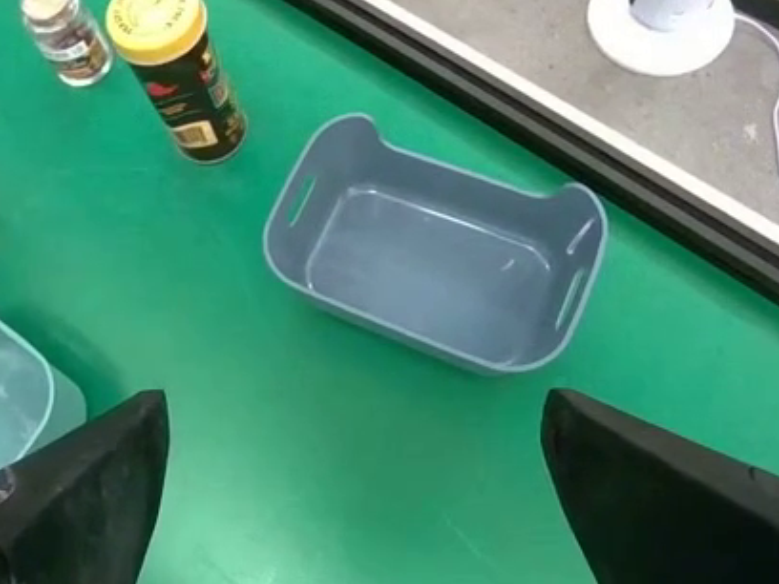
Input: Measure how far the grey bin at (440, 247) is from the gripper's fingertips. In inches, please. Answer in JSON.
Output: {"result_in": 10.5}
